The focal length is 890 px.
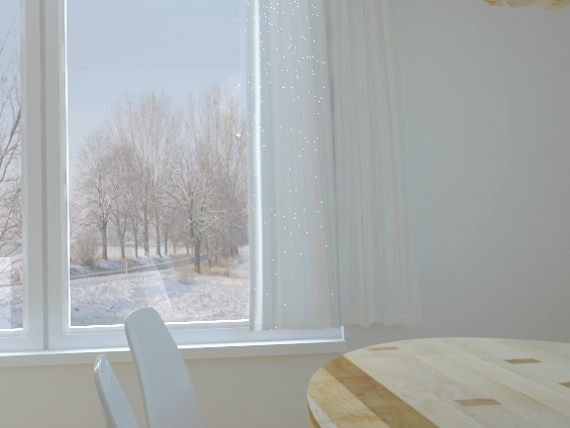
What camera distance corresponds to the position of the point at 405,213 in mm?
4191

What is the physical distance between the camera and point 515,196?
435cm

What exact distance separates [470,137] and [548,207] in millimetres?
497

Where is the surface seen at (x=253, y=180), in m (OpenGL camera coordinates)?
(-0.14, 0.16, -4.12)

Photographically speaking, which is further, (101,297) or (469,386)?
(101,297)

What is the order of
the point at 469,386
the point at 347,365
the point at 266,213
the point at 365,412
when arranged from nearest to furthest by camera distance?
the point at 365,412 < the point at 469,386 < the point at 347,365 < the point at 266,213

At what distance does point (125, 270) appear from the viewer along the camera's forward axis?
4.16 m

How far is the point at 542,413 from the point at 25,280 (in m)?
2.72

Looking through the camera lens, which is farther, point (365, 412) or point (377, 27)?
point (377, 27)

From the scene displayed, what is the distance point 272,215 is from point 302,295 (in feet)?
1.25

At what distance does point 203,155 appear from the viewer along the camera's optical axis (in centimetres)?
421

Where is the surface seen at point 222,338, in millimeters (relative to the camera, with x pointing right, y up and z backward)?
(-292, -573, -4201)

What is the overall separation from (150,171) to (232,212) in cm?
43

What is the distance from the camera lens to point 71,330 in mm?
4109

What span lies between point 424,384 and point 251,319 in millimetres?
1879

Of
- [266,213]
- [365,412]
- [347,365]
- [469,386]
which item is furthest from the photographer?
[266,213]

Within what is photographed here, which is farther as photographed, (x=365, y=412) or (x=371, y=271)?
(x=371, y=271)

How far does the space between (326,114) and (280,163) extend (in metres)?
0.31

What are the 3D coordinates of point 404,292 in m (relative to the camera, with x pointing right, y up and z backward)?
(0.54, -0.35, -4.18)

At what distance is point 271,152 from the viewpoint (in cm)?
413

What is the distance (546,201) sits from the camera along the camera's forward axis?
14.4 feet

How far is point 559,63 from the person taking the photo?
4.39 m

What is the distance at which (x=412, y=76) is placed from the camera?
427 centimetres
